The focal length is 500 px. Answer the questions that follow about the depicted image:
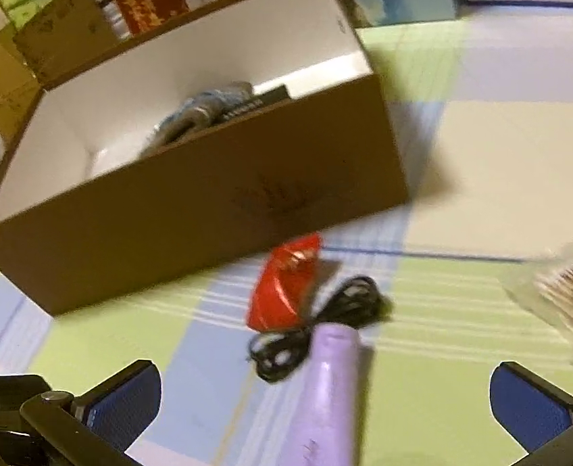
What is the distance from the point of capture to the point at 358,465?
0.260m

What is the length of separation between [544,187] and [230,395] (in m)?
0.269

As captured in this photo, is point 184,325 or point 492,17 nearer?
point 184,325

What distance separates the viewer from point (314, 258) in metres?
0.346

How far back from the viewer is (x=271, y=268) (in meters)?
0.341

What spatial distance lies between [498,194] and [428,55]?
0.707ft

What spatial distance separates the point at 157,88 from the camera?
54.3 cm

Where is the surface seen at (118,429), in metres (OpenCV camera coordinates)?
(-0.038, 0.043, 0.103)

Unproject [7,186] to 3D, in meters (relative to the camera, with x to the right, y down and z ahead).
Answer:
(-0.263, -0.044, 0.420)

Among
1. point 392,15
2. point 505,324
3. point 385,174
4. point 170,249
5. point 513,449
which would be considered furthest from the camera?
point 392,15

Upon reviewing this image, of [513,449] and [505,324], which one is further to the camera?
[505,324]

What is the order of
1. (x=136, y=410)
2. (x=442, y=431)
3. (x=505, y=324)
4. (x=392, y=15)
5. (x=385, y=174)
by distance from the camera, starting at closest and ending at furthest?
(x=136, y=410), (x=442, y=431), (x=505, y=324), (x=385, y=174), (x=392, y=15)

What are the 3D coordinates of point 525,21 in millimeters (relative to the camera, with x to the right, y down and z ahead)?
(262, -238, 482)

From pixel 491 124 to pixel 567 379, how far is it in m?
0.235

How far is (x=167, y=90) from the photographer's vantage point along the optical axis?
0.546 metres

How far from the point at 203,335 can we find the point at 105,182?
13.1 centimetres

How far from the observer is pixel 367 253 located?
1.178 ft

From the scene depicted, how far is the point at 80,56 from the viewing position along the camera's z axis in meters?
1.295

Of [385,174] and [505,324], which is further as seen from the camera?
[385,174]

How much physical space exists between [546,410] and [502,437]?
0.176 metres

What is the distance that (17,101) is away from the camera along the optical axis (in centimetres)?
117.5

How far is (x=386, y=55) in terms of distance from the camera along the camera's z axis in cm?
52.0

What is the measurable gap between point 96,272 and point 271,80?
291mm
